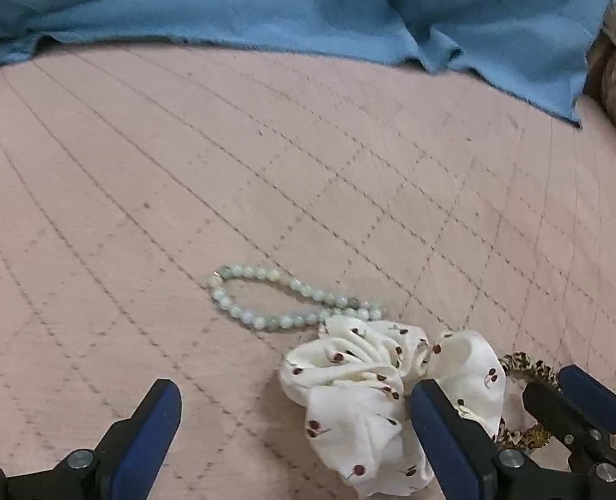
(1) How far does the camera sit from the point at (505,466)?
Solution: 2.4 inches
(2) How far does the camera sit from the point at (118,85)?
Solution: 8.8 inches
(3) How far does the camera sit from the point at (187,137)?
Solution: 7.9 inches
(4) How far does the camera sit from the point at (335,479)?
Solution: 4.8 inches
(5) How far does the camera sit from the point at (496,400)?
Solution: 4.3 inches
(6) How far does the camera sit from the point at (442,380)?
Solution: 4.5 inches
(7) Kindly provide the distance between the point at (187,137) and the point at (118,85).
Solution: 3.6 inches
